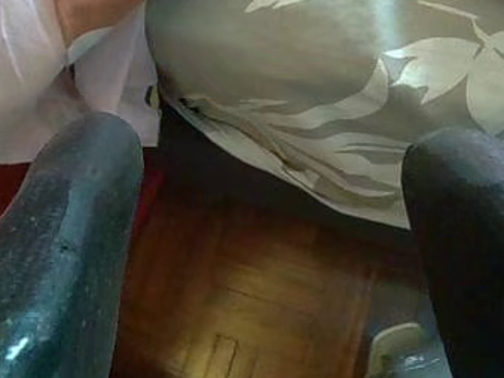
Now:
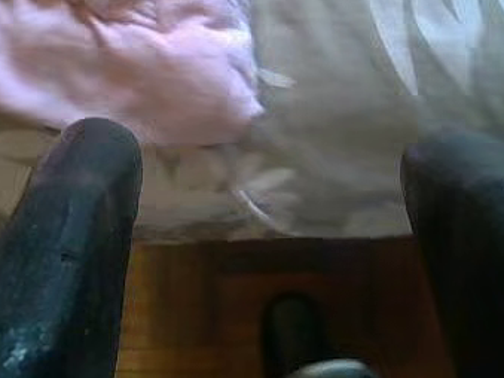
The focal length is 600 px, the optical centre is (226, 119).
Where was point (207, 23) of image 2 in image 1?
out of view
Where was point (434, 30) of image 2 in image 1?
out of view
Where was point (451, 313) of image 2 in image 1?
on the gripper
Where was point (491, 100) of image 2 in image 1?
out of view
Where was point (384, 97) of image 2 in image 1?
out of view
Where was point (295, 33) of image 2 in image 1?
out of view
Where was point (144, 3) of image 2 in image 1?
out of view
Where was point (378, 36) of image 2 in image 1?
out of view
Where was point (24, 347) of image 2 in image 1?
on the gripper
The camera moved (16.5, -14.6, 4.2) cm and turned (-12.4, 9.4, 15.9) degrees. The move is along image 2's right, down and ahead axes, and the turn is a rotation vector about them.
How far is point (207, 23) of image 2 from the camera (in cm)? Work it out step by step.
Match in image 1: out of view, so can't triangulate
Depth by eye ≈ 23.0 cm
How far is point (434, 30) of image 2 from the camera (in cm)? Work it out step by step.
Match in image 1: out of view, so can't triangulate
Depth by eye ≈ 24.8 cm
